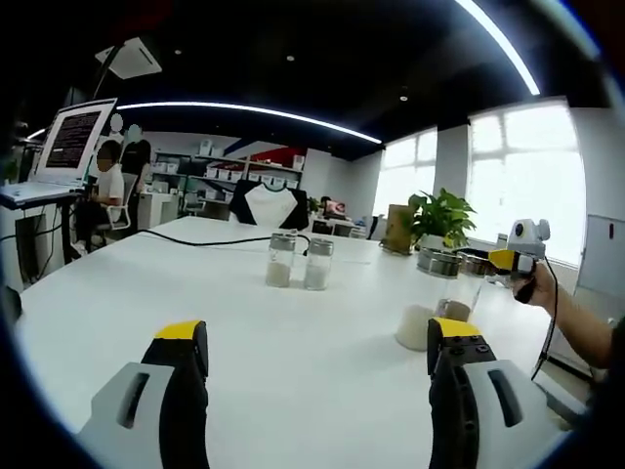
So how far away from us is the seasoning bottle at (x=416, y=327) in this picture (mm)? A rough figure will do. 204
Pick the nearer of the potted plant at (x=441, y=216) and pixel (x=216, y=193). potted plant at (x=441, y=216)
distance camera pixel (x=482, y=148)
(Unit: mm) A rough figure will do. 1882
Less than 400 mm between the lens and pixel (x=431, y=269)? Yes
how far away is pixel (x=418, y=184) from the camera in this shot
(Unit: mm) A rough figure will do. 3150
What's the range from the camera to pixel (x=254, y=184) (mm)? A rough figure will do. 1183
